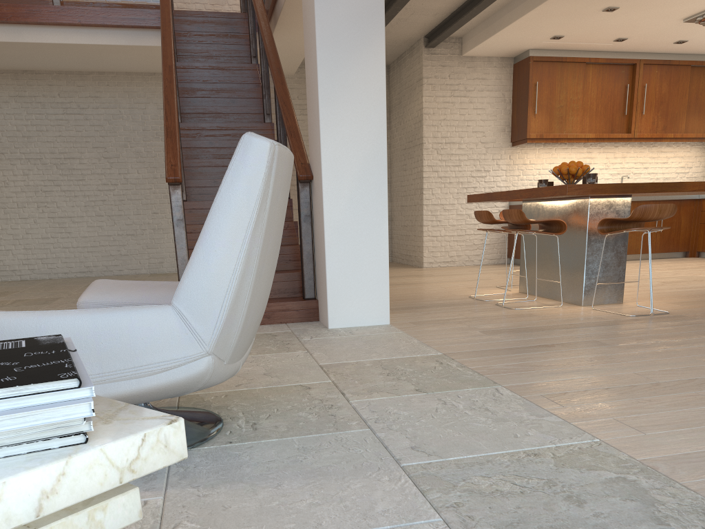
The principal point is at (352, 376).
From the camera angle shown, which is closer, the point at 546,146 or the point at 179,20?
the point at 179,20

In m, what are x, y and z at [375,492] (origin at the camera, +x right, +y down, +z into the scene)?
(0.06, 0.32, 1.67)

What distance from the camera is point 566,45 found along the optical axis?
7764mm

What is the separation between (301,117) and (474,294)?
17.1 ft

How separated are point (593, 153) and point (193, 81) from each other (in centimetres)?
583

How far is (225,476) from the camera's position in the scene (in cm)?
181

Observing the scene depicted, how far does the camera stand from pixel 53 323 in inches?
64.5

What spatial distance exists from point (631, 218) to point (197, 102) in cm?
444

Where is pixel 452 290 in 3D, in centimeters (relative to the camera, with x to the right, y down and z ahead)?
(101, -87, 608)

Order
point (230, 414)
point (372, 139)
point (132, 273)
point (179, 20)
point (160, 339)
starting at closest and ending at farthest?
point (160, 339) → point (230, 414) → point (372, 139) → point (179, 20) → point (132, 273)

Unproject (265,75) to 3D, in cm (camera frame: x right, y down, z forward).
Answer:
(-85, -295, 589)

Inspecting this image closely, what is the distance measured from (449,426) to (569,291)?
127 inches

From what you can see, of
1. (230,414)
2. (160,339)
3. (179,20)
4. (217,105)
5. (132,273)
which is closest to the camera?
(160,339)

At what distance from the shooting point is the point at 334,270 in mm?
4095

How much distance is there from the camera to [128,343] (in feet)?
5.56

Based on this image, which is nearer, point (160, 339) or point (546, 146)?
point (160, 339)

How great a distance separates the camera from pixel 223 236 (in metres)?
1.74

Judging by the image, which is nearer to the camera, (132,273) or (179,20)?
(179,20)

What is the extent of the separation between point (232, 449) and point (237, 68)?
5.98m

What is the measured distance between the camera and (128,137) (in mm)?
8805

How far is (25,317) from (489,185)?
8009 millimetres

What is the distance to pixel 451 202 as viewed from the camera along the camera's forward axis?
28.2 feet

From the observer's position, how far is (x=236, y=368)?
6.74 ft
